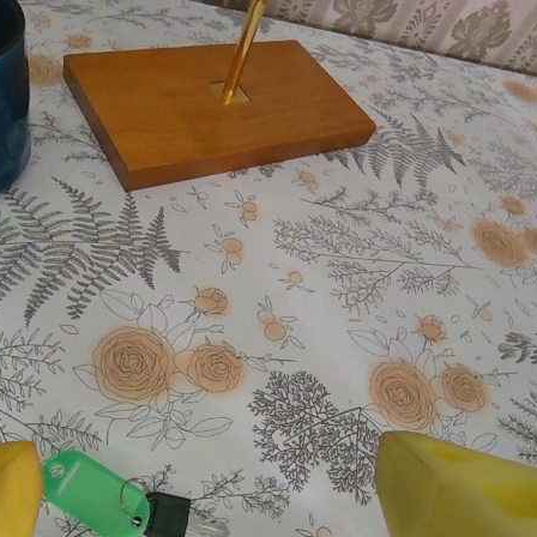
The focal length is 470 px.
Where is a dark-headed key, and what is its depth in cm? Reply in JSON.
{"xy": [170, 518], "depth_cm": 19.2}
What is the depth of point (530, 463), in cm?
24.9
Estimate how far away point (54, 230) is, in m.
0.263
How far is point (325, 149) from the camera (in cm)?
35.7
